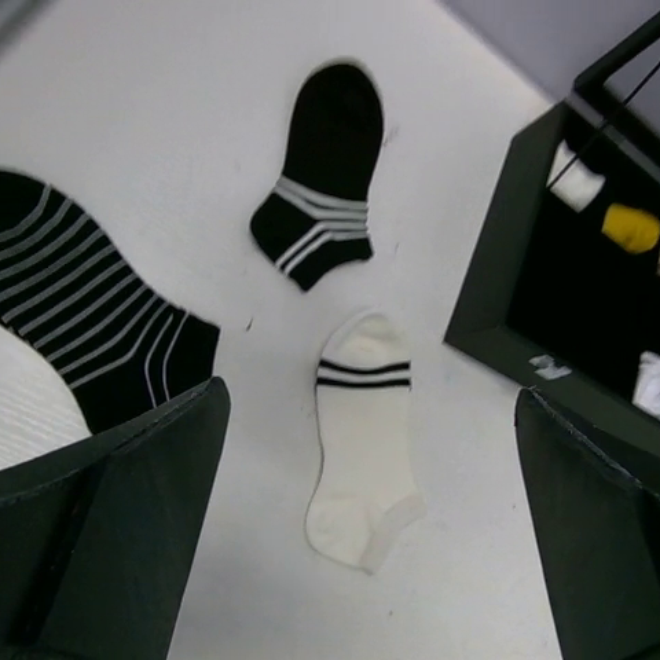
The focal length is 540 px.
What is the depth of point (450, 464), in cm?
45.3
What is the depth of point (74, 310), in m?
0.338
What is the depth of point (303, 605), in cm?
37.8
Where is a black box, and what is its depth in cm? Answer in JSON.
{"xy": [561, 310], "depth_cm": 49.2}
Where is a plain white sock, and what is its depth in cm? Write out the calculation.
Position in the image: (365, 501)
Edge pixels: (361, 567), (380, 314)
Apparent size = √((380 − 361)² + (567 − 314)²) = 254 px
Actual size ≈ 19.0 cm
Distance = focal length × actual size / apparent size = 540 × 19.0 / 254 = 40.4 cm
